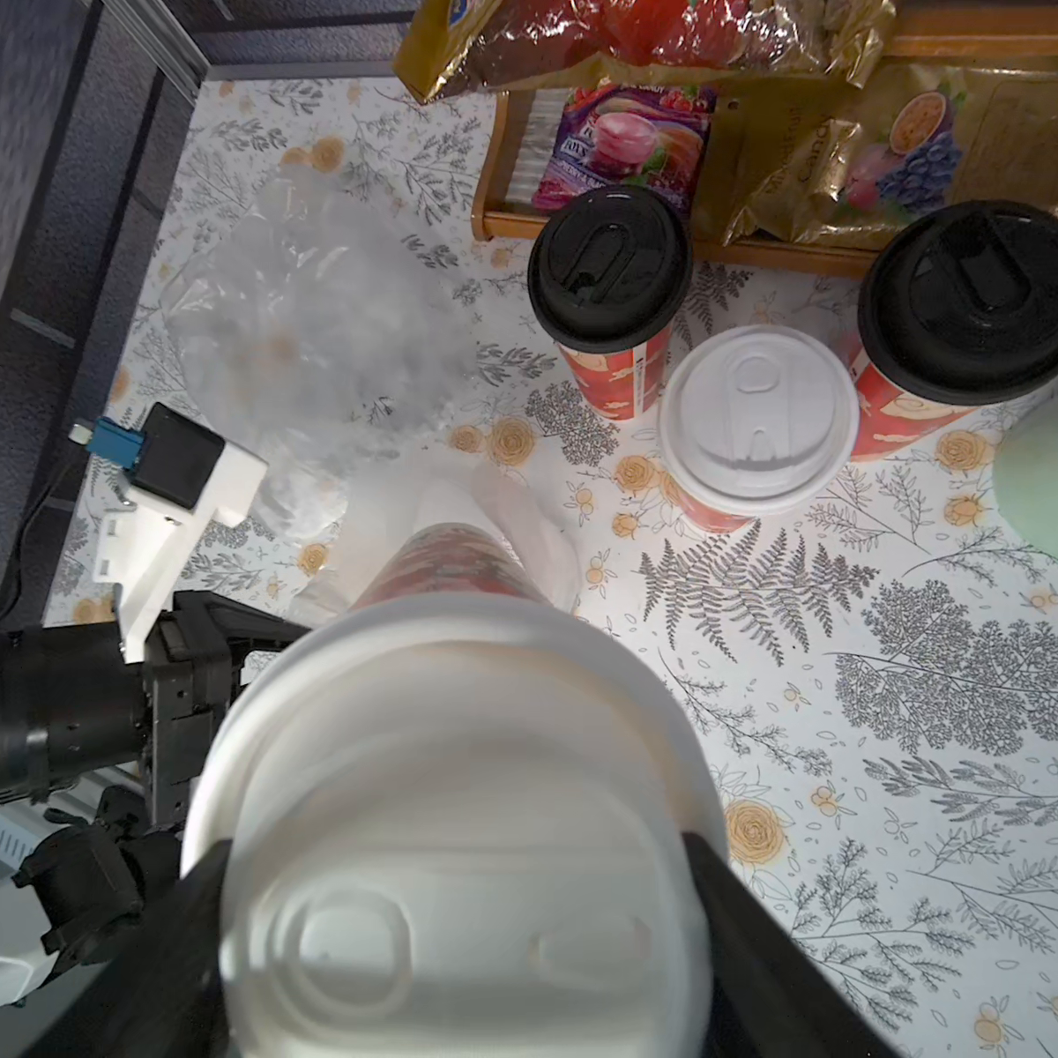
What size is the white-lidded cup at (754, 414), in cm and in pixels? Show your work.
Actual size ~ 8.8 cm
Edges: (718, 333), (795, 507)
Size in pixels = sqrt((795 - 718)**2 + (507 - 333)**2) = 190 px
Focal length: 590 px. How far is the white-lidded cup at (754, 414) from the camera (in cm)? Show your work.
Distance = focal length * actual size / size in pixels = 590 * 8.8 / 190 = 27.3 cm
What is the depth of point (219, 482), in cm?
23.8
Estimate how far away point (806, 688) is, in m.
0.417
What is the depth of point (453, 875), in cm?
7.3
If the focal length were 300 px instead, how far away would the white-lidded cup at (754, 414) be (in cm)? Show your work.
Distance = focal length * actual size / size in pixels = 300 * 8.8 / 190 = 13.9 cm
